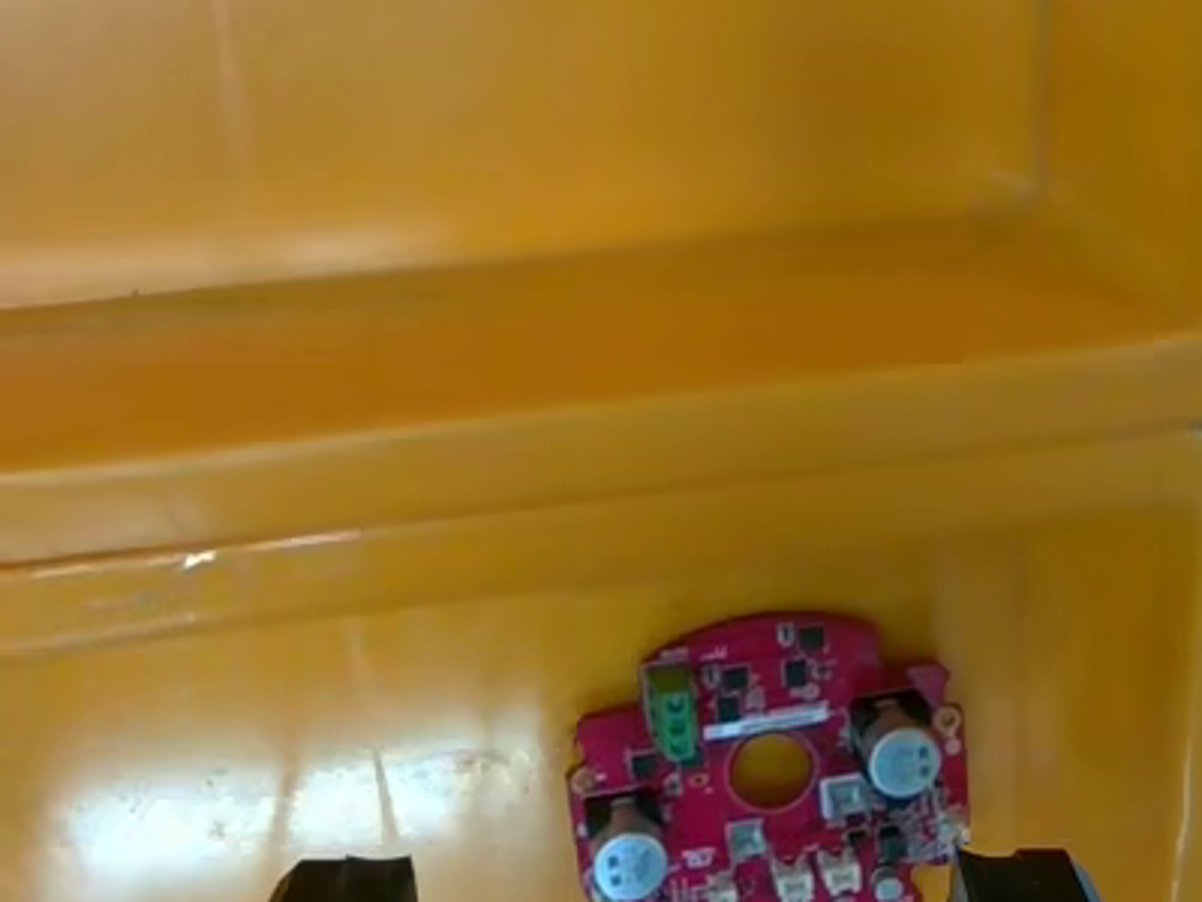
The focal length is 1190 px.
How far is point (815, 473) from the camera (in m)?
0.179
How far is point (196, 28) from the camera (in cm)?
20.7
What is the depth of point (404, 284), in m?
0.222
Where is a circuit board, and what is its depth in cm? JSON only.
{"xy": [770, 798], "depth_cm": 27.1}
